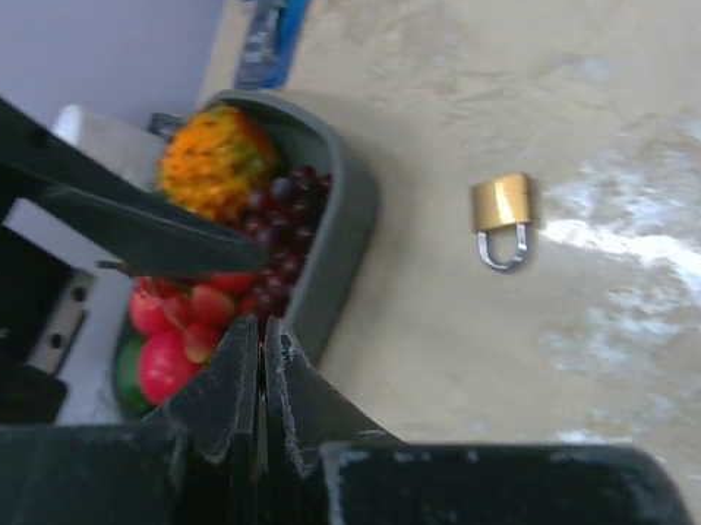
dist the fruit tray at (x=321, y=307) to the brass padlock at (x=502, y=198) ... 14.9 centimeters.
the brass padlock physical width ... 3.3 centimeters.
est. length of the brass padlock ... 5.7 centimeters.
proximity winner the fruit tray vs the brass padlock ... The brass padlock.
